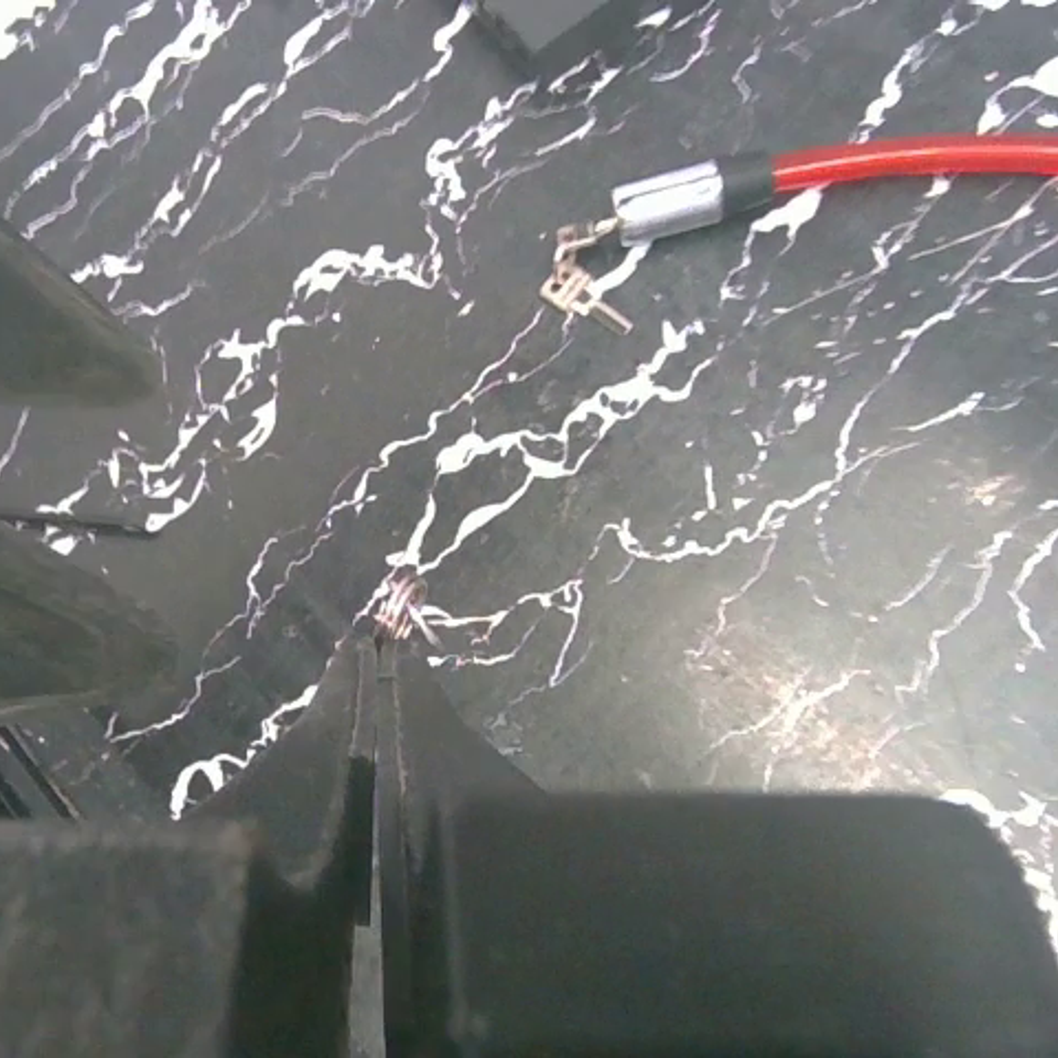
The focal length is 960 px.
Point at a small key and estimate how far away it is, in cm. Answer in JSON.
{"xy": [569, 296], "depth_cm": 38.9}
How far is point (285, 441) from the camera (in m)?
0.41
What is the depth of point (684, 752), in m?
0.34
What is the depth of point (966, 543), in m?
0.33
